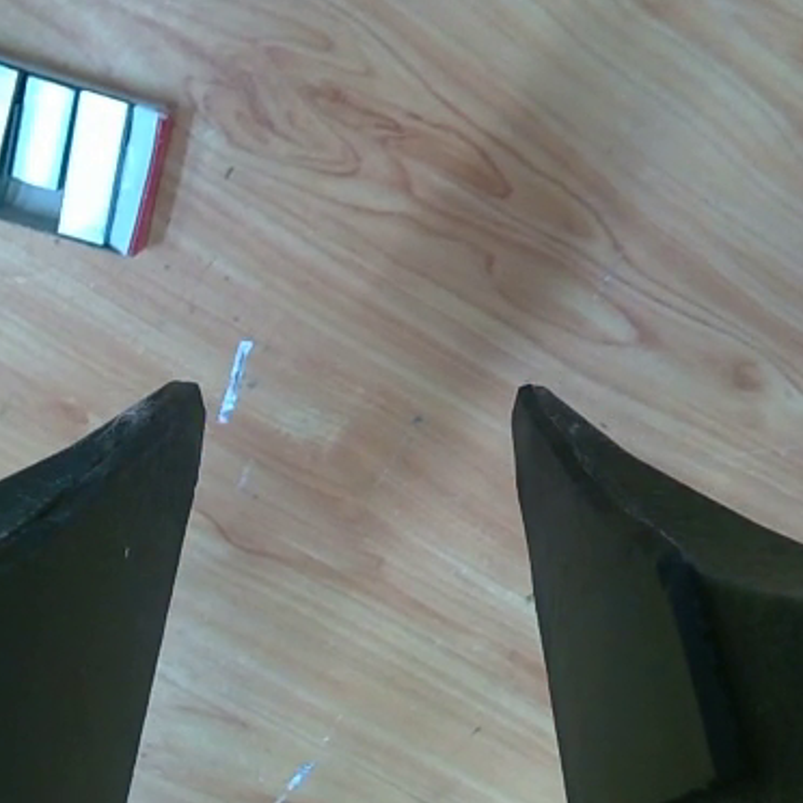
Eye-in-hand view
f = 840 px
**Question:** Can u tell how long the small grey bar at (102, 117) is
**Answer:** That's around 36 millimeters.

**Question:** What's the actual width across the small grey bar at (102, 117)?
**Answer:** Close to 13 millimeters.

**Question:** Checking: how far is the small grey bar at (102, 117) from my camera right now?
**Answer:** The camera is 200 millimeters from the small grey bar at (102, 117).

